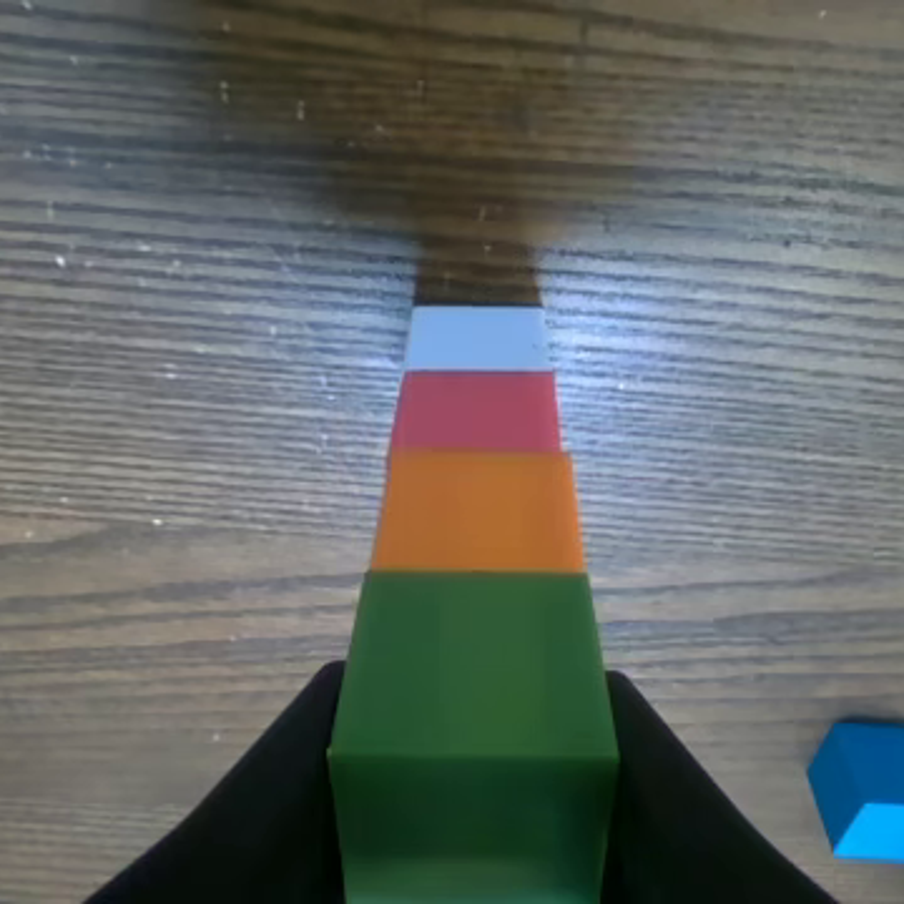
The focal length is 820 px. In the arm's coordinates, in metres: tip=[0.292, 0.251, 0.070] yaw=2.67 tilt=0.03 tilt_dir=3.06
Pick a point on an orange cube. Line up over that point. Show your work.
Orange cube: pixel (473, 511)
Where the gripper would land: (476, 703)
Gap right in the image ≈ -0.001 m
Gap up in the image ≈ 0.014 m
Image right, in the arm's axes = (cos(yaw), sin(yaw)) = (cos(2.67), sin(2.67)) = (-0.891, 0.454)
Image up, in the arm's axes = (-sin(yaw), cos(yaw)) = (-0.454, -0.891)
Move = gap right · image right + gap up · image up = -0.001 · (-0.891, 0.454) + 0.014 · (-0.454, -0.891) = (-0.005, -0.013) m
Goal = tip + move = (0.292, 0.251) + (-0.005, -0.013) = (0.287, 0.238) m
Distance to move = √((-0.005)² + (-0.013)²) = 0.014 m
Lined up before moving (within 0.02 m)? 0.014 < 0.02, so yes
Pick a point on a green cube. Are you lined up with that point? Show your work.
Green cube: pixel (473, 666)
Where the gripper would land: (476, 703)
Gap right in the image ≈ 0.000 m
Gap up in the image ≈ 0.013 m
Image right, in the arm's axes = (cos(yaw), sin(yaw)) = (cos(2.67), sin(2.67)) = (-0.891, 0.454)
Image up, in the arm's axes = (-sin(yaw), cos(yaw)) = (-0.454, -0.891)
Move = gap right · image right + gap up · image up = 0.000 · (-0.891, 0.454) + 0.013 · (-0.454, -0.891) = (-0.006, -0.012) m
Goal = tip + move = (0.292, 0.251) + (-0.006, -0.012) = (0.286, 0.239) m
Distance to move = √((-0.006)² + (-0.012)²) = 0.013 m
Lined up (within 0.02 m)? 0.013 < 0.02, so yes
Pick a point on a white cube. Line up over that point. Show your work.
White cube: pixel (478, 337)
Where the gripper would land: (476, 703)
Gap right in the image ≈ -0.001 m
Gap up in the image ≈ 0.015 m
Image right, in the arm's axes = (cos(yaw), sin(yaw)) = (cos(2.67), sin(2.67)) = (-0.891, 0.454)
Image up, in the arm's axes = (-sin(yaw), cos(yaw)) = (-0.454, -0.891)
Move = gap right · image right + gap up · image up = -0.001 · (-0.891, 0.454) + 0.015 · (-0.454, -0.891) = (-0.006, -0.014) m
Goal = tip + move = (0.292, 0.251) + (-0.006, -0.014) = (0.286, 0.237) m
Distance to move = √((-0.006)² + (-0.014)²) = 0.015 m
Lined up before moving (within 0.02 m)? 0.015 < 0.02, so yes
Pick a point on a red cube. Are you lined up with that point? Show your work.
Red cube: pixel (478, 410)
Where the gripper would land: (476, 703)
Gap right in the image ≈ -0.001 m
Gap up in the image ≈ 0.015 m
Image right, in the arm's axes = (cos(yaw), sin(yaw)) = (cos(2.67), sin(2.67)) = (-0.891, 0.454)
Image up, in the arm's axes = (-sin(yaw), cos(yaw)) = (-0.454, -0.891)
Move = gap right · image right + gap up · image up = -0.001 · (-0.891, 0.454) + 0.015 · (-0.454, -0.891) = (-0.006, -0.014) m
Goal = tip + move = (0.292, 0.251) + (-0.006, -0.014) = (0.286, 0.237) m
Distance to move = √((-0.006)² + (-0.014)²) = 0.015 m
Lined up (within 0.02 m)? 0.015 < 0.02, so yes
